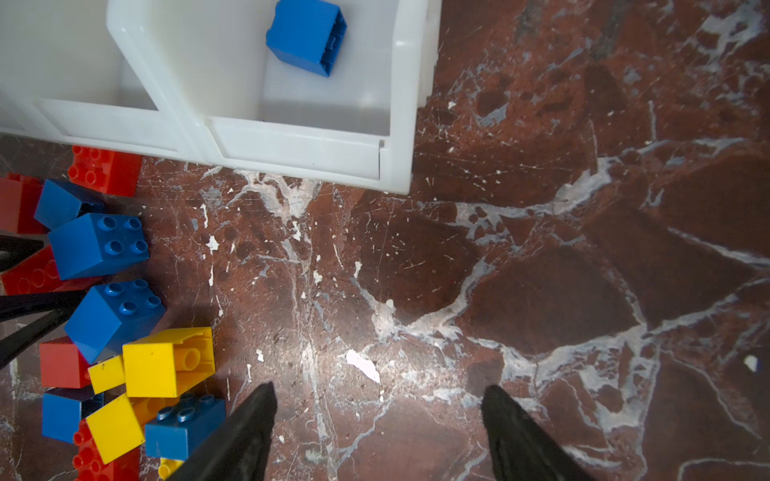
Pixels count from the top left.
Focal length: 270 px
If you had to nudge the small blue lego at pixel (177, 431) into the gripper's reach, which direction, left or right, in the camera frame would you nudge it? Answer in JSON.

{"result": "right"}

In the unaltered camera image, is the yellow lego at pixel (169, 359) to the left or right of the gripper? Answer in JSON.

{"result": "left"}

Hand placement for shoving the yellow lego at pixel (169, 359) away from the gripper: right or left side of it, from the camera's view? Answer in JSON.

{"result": "right"}

